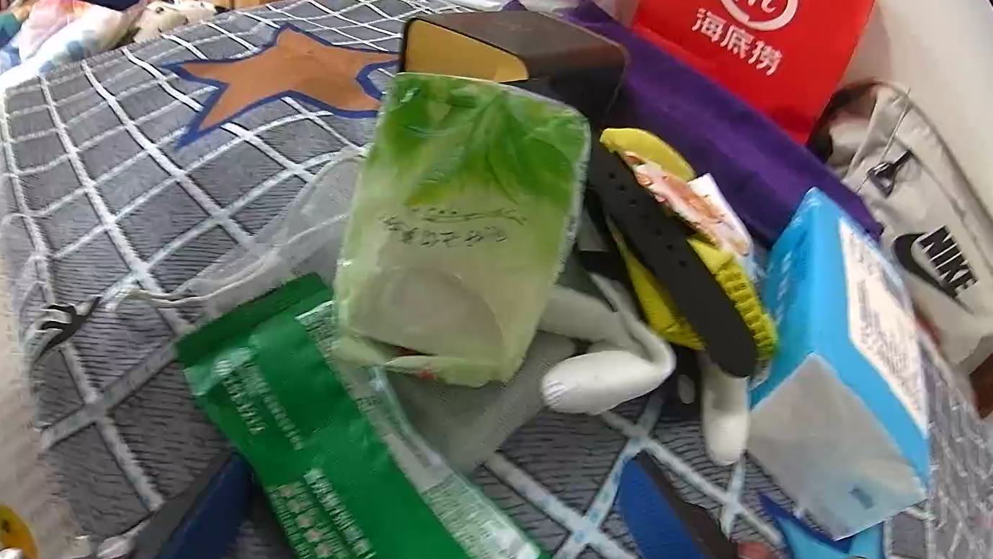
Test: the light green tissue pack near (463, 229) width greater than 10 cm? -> No.
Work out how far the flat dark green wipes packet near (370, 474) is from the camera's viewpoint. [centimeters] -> I'd say 10.7 cm.
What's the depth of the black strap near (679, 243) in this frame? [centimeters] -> That's 11.9 cm.
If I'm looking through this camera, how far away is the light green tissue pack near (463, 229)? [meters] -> About 0.112 m from the camera.
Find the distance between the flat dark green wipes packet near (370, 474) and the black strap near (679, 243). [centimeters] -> approx 11.1 cm
